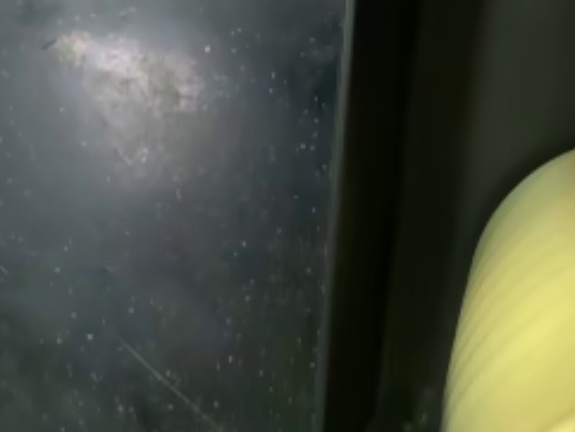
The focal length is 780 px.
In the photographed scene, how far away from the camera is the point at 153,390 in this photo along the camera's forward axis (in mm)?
166

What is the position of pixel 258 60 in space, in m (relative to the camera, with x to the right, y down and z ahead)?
(-0.004, -0.027, 0.137)

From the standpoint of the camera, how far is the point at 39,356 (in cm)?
16.6

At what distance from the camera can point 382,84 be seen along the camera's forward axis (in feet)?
0.437

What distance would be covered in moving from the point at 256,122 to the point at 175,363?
54mm

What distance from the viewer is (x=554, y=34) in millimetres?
125

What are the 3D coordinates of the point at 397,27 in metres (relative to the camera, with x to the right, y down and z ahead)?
(0.019, -0.032, 0.129)

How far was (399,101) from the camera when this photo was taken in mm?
134

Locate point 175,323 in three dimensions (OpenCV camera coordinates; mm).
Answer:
(-21, 21, 159)

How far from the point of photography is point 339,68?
13.5 cm

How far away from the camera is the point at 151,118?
5.65 inches

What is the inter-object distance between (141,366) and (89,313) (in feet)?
0.049

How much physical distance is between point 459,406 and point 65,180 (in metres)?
0.094

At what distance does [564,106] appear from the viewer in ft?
0.425

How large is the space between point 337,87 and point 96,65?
42 mm

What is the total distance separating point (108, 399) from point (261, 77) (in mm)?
76

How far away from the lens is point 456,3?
0.412 ft

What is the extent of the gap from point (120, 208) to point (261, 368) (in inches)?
1.67
